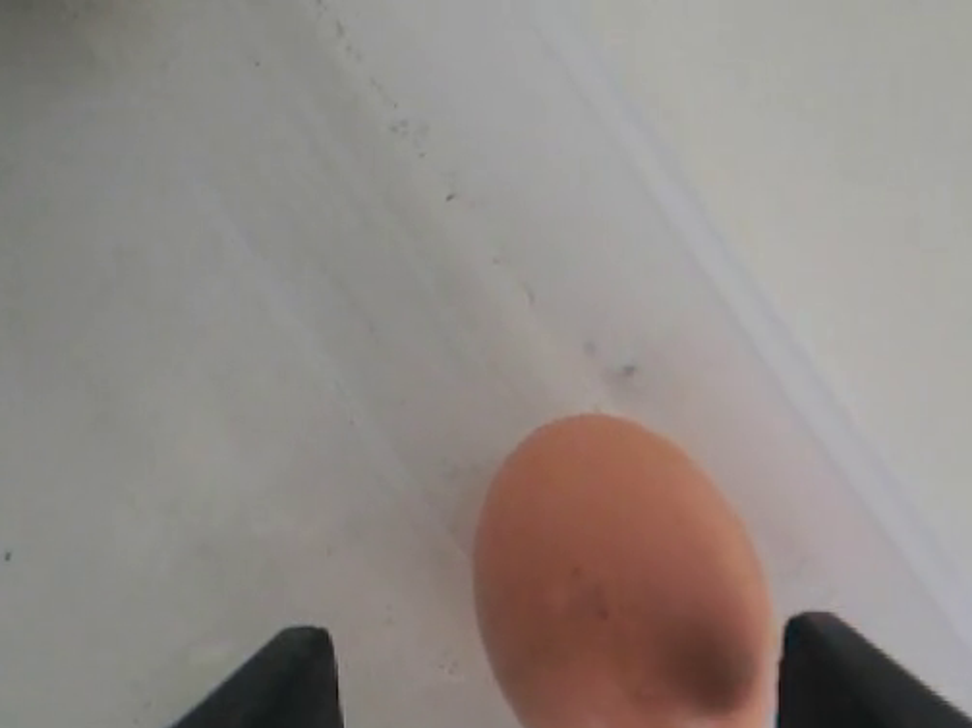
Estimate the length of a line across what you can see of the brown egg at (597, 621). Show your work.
Physical size ≈ 4.3 cm
Edge pixels: (489, 657), (760, 567)
Size in pixels = sqrt((760 - 489)^2 + (657 - 567)^2) = 286 px
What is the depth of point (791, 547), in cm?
19.1
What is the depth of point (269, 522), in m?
0.166
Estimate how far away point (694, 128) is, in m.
0.197
